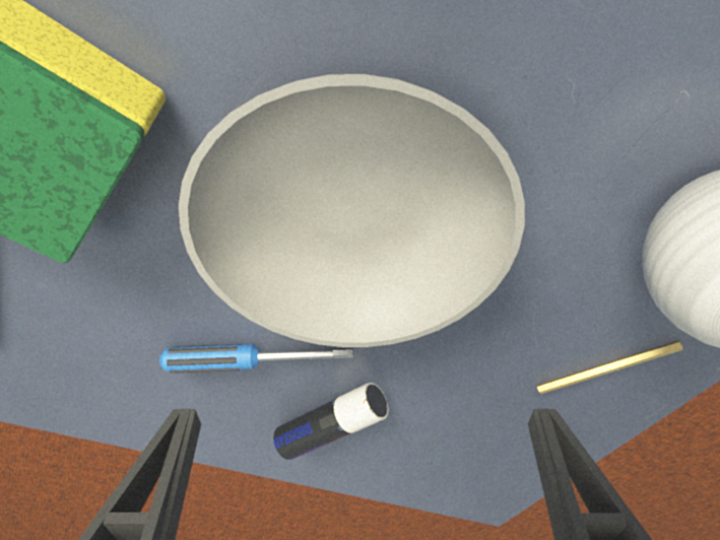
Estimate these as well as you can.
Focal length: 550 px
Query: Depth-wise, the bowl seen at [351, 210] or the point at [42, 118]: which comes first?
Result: The closer one is the point at [42, 118].
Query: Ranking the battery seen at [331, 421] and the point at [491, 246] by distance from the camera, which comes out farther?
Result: Farther: the battery seen at [331, 421]
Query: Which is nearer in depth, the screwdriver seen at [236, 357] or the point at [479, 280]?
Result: I'd say the point at [479, 280].
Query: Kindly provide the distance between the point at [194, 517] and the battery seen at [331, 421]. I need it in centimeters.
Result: 260.3 cm or so.
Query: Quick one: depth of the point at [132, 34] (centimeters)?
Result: Around 17.9 cm.
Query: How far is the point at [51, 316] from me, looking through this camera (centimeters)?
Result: Estimated at 27.2 cm.
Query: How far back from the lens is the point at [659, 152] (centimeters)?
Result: Roughly 20.8 cm.
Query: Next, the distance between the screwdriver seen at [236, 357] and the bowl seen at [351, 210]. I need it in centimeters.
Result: About 10.5 cm.
